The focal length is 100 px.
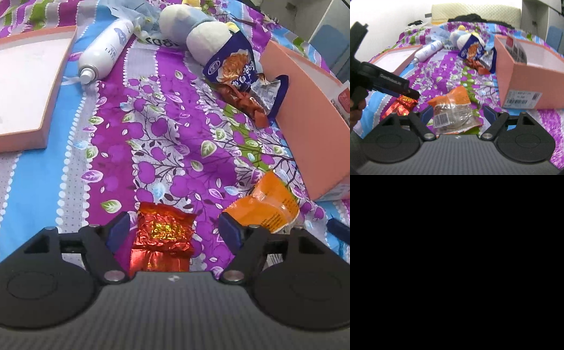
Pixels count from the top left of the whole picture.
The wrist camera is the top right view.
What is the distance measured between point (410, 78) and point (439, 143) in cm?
33.2

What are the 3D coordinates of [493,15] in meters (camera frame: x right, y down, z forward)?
(0.674, -1.303, 1.517)

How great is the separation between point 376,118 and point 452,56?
0.414 m

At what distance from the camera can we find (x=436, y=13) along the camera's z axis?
167.1 centimetres

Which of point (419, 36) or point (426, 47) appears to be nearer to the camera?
point (426, 47)

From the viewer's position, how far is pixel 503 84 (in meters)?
0.229

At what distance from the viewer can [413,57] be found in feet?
1.576

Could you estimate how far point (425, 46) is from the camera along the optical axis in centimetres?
63.7

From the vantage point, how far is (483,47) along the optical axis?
1.297ft

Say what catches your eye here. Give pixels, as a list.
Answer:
- orange snack bag (452, 107)

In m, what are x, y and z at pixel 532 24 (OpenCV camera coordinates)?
(1.588, -1.255, 1.394)

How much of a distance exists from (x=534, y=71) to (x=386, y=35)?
5.884 ft

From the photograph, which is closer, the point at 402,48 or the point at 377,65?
the point at 377,65

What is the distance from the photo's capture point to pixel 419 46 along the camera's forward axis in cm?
59.5

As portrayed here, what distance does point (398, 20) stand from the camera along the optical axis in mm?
1317

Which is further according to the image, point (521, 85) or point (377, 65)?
point (377, 65)

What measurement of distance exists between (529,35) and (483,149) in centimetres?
93.0

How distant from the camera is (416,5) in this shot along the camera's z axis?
1614 mm
